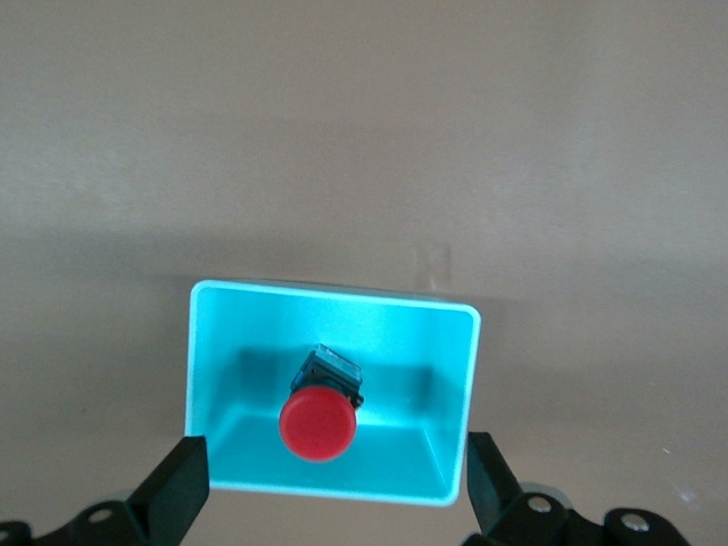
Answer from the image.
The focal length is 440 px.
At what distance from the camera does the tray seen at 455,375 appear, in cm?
Depth: 24.2 centimetres.
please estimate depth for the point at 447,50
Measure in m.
About 0.268 metres.
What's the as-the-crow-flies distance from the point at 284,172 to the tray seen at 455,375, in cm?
Straight line: 16.0 centimetres.
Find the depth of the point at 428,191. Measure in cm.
The camera is 27.8 centimetres from the point at 428,191.
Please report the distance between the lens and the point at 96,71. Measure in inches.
Its depth is about 10.5 inches.
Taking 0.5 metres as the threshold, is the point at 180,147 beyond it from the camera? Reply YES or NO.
NO.
